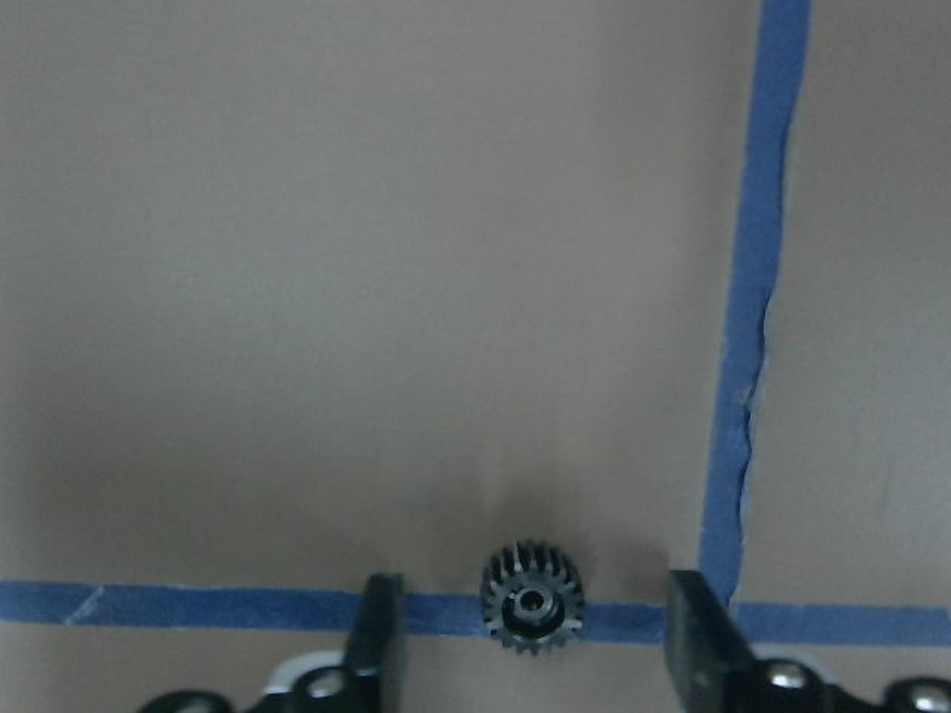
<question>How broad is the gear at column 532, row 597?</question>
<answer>2.2 cm</answer>
